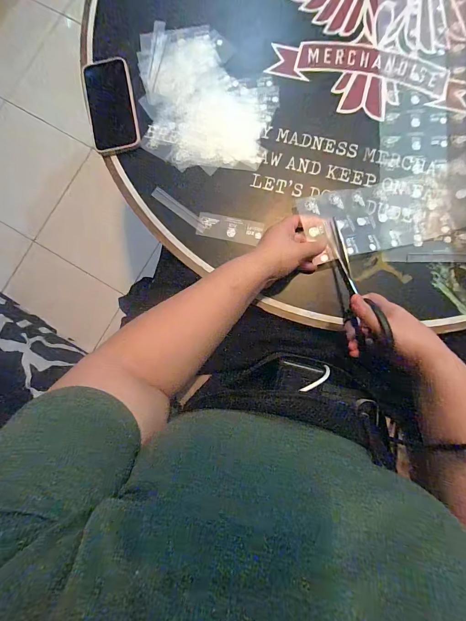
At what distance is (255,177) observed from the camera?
18.31 inches

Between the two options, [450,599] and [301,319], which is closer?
[450,599]

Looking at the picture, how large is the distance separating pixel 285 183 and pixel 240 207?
8.0 cm

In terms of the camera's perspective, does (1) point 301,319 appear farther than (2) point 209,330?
Yes

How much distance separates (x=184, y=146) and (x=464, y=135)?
0.430m

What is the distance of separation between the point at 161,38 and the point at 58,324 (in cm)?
98.3

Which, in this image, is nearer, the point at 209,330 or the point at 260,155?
the point at 209,330

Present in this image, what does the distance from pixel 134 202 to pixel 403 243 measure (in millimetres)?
424

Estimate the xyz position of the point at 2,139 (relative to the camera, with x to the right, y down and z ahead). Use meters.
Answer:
(-0.922, -0.682, 1.177)

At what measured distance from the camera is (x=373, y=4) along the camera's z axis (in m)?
0.479

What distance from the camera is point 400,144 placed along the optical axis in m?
0.458

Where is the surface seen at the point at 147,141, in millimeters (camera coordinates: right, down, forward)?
(-139, -275, 478)

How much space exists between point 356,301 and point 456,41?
1.557ft

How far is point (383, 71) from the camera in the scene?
1.533 feet

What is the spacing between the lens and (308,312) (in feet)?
1.438

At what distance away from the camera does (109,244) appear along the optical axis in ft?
3.857

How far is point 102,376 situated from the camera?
28.7 centimetres

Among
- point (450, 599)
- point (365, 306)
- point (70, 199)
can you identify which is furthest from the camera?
point (70, 199)

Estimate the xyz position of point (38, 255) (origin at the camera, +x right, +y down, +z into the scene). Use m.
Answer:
(-0.713, -0.202, 1.078)

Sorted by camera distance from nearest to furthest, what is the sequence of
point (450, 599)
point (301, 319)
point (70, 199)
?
point (450, 599) < point (301, 319) < point (70, 199)

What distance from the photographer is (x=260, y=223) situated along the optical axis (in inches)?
18.08

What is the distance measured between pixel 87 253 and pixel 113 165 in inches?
30.43

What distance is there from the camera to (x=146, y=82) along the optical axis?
1.577 ft
